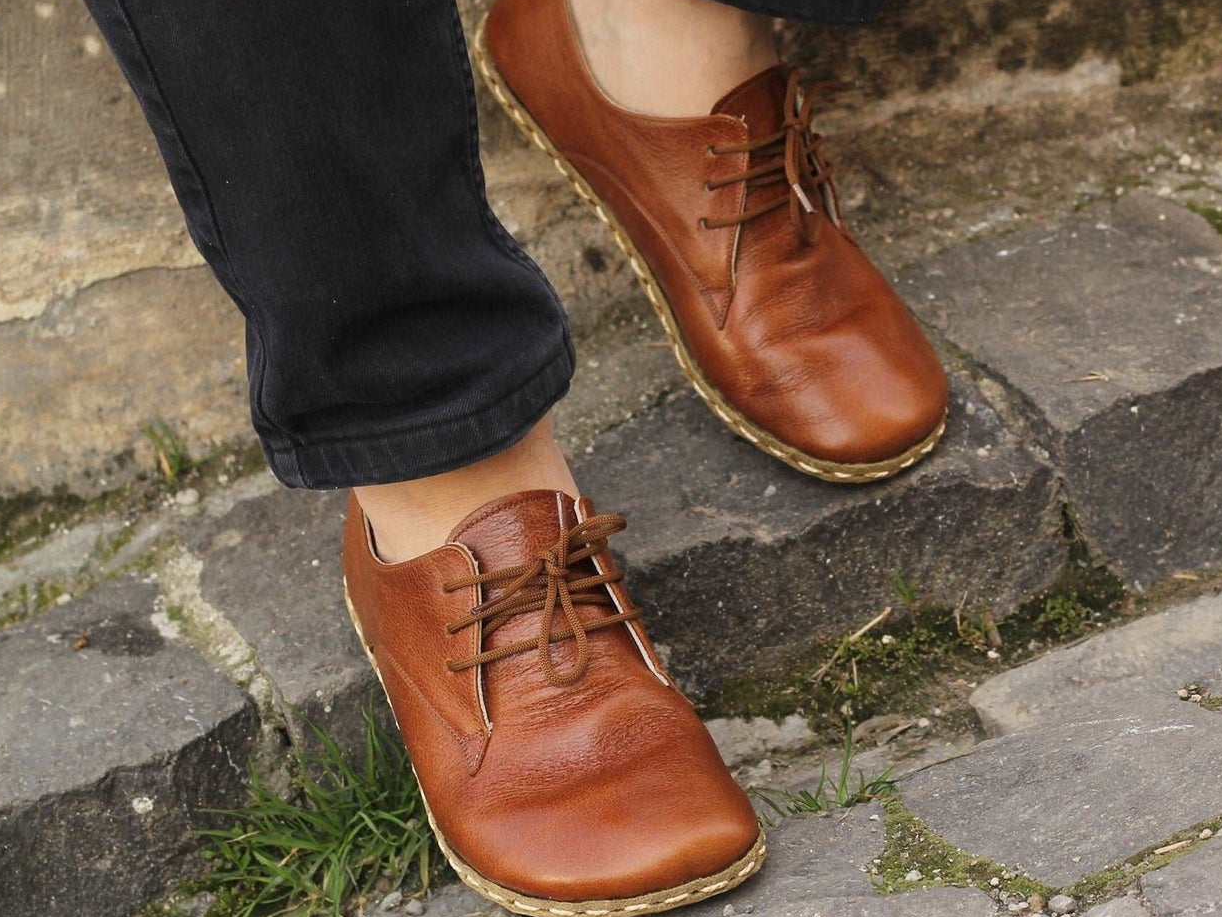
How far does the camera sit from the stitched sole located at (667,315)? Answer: 0.973 m
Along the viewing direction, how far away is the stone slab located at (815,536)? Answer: 0.944 m
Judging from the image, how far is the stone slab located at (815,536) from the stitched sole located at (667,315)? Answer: 0.107 m
